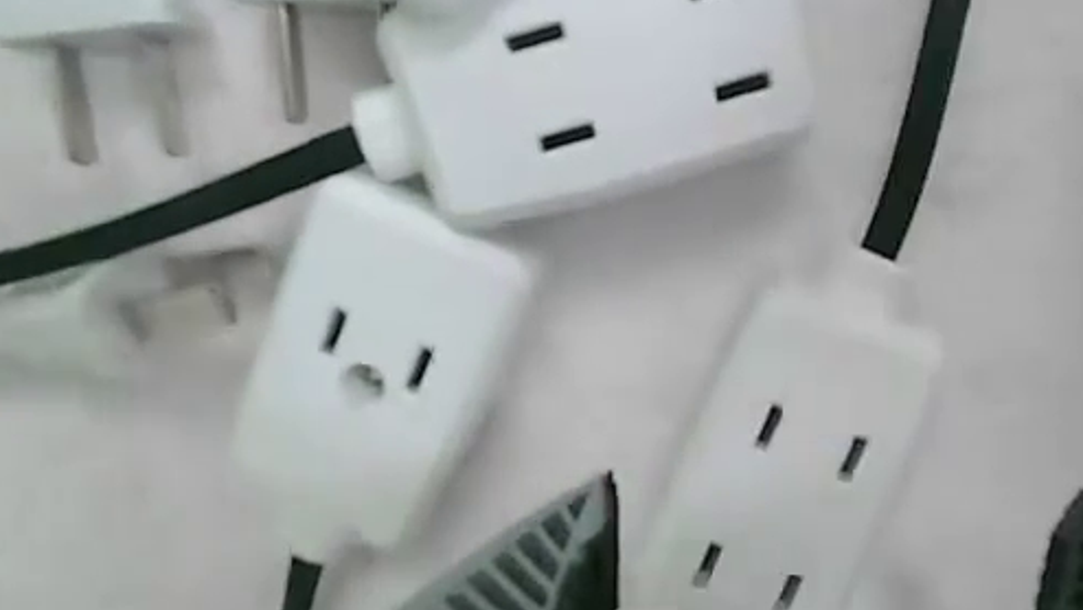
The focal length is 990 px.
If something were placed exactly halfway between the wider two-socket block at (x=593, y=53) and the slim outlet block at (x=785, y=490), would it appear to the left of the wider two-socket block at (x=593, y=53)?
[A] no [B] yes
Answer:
[A] no
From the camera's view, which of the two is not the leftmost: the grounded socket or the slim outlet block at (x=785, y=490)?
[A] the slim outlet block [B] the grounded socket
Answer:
[A] the slim outlet block
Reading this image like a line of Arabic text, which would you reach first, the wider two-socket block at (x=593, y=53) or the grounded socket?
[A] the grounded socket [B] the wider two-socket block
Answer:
[B] the wider two-socket block
